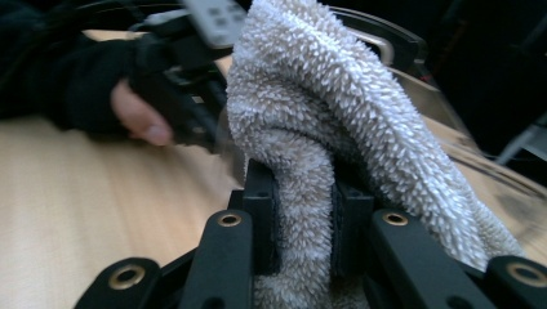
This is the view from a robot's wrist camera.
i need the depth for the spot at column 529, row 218 approx. 35.1 centimetres
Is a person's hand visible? Yes, part of a hand is visible on the left.
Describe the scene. A black gripper holds a fluffy, light grey cloth above a pale wooden surface. Behind it on the left, a blurry hand in a dark sleeve is next to a black device. The background at the top is mostly dark.
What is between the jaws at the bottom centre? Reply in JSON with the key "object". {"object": "fluffy light grey cloth"}
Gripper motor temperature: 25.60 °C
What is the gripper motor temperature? The gripper motor temperature is 25.60 °C.
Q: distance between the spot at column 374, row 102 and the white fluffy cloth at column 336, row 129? approx. 1.4 centimetres
